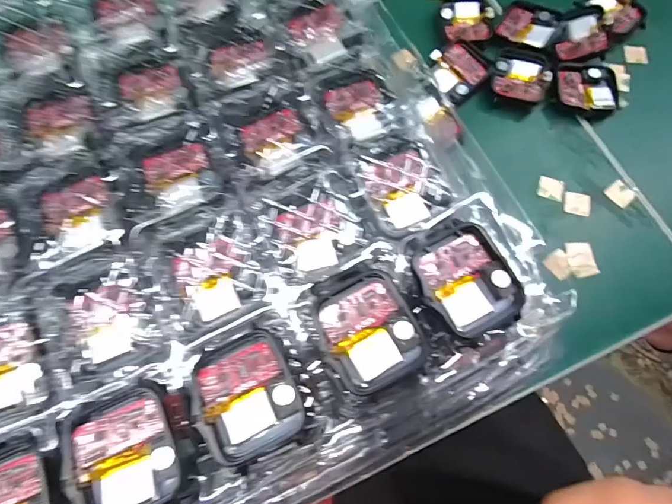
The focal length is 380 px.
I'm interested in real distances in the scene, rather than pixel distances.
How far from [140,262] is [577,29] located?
331mm

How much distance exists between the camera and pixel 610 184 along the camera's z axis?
0.25m

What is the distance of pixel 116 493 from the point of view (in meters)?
0.14

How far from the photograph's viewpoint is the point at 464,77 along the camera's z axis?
0.27 m

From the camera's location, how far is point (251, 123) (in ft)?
0.66

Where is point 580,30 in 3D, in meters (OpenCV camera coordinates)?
(0.179, -0.162, 0.276)

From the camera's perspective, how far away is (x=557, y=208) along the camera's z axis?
245 mm

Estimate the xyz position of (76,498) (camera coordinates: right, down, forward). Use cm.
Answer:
(-9.2, 8.8, 13.7)

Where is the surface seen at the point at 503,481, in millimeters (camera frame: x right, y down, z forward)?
(126, 172, 284)

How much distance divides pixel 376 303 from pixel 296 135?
9.9 cm

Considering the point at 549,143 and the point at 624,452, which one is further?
the point at 624,452

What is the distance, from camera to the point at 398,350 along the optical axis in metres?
0.15

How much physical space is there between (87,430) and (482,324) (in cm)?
15.9

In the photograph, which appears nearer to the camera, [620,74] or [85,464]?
[85,464]

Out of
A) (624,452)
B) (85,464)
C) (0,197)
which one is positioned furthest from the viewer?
(624,452)

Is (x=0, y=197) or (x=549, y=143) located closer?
(x=0, y=197)

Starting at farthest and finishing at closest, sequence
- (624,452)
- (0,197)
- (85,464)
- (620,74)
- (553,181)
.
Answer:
(624,452), (620,74), (553,181), (0,197), (85,464)

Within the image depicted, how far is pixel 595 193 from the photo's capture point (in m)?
0.25

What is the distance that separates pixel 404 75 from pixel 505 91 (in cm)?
9.4

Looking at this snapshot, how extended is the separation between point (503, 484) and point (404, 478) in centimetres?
8.6

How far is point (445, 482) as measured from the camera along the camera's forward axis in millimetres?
313

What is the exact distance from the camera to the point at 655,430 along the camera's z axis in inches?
35.26

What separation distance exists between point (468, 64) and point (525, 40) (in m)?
0.05
